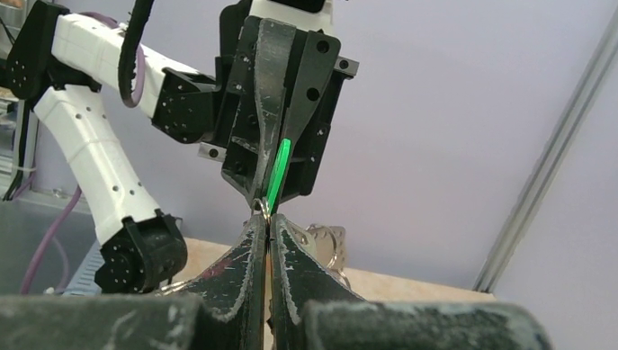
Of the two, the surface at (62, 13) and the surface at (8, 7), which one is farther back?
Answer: The surface at (8, 7)
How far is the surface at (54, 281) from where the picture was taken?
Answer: 503 mm
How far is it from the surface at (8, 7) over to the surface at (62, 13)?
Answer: 256 mm
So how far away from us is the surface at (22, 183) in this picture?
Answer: 658 mm
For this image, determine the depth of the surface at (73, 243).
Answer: 589 mm
